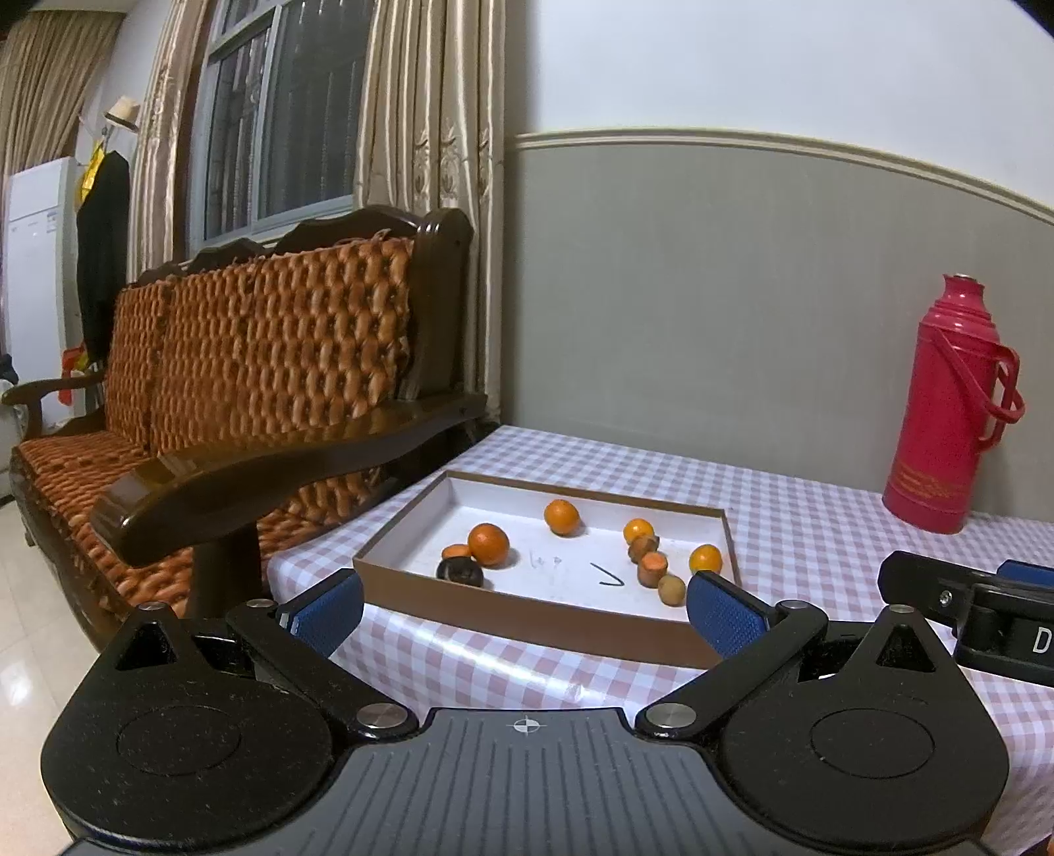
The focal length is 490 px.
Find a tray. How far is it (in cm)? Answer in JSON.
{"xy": [551, 577], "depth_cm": 46.1}
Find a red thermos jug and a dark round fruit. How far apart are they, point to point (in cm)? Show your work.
Red thermos jug: pixel (949, 465), depth ≈ 50.0 cm
Dark round fruit: pixel (459, 569), depth ≈ 41.8 cm
Difference in the image plane ≈ 65.6 cm
Depth difference = 50.0 − 41.8 = 8.2 cm
Total distance = √(difference in the image plane² + depth difference²) = √(65.6² + 8.2²) = 66.1 cm
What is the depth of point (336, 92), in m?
1.042
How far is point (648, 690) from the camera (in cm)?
32.4
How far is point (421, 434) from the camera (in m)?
0.723
